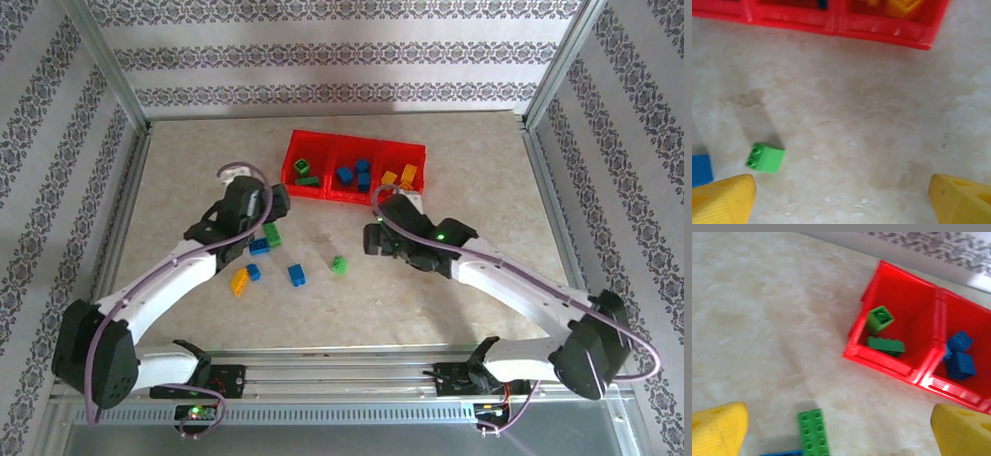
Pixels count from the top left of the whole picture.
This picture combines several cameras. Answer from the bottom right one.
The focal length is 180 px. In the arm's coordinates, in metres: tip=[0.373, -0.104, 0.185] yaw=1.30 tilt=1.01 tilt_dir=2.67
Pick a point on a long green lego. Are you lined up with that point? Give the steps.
Long green lego: pixel (813, 433)
Where the gripper would land if it went straight down: (803, 433)
Error right in the picture ≈ 0.012 m
Error up in the picture ≈ 0.001 m
Picture right, in the arm's axes = (cos(yaw), sin(yaw)) = (cos(1.30), sin(1.30)) = (0.267, 0.964)
Picture up, in the arm's axes = (-sin(yaw), cos(yaw)) = (-0.964, 0.267)
Move = error right · picture right + error up · picture up = 0.012 · (0.267, 0.964) + 0.001 · (-0.964, 0.267) = (0.002, 0.012) m
New position = tip + move = (0.373, -0.104) + (0.002, 0.012) = (0.375, -0.092) m
Distance to move = √(0.002² + 0.012²) = 0.012 m
Lined up (within 0.02 m)? 0.012 < 0.02, so yes
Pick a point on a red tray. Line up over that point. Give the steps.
Red tray: pixel (879, 363)
Where the gripper would land if it went straight down: (803, 433)
Error right in the picture ≈ 0.102 m
Error up in the picture ≈ 0.098 m
Picture right, in the arm's axes = (cos(yaw), sin(yaw)) = (cos(1.30), sin(1.30)) = (0.267, 0.964)
Picture up, in the arm's axes = (-sin(yaw), cos(yaw)) = (-0.964, 0.267)
Move = error right · picture right + error up · picture up = 0.102 · (0.267, 0.964) + 0.098 · (-0.964, 0.267) = (-0.067, 0.124) m
New position = tip + move = (0.373, -0.104) + (-0.067, 0.124) = (0.306, 0.020) m
Distance to move = √((-0.067)² + 0.124²) = 0.141 m
Lined up to begin with (within 0.02 m)? 0.141 ≥ 0.02, so no
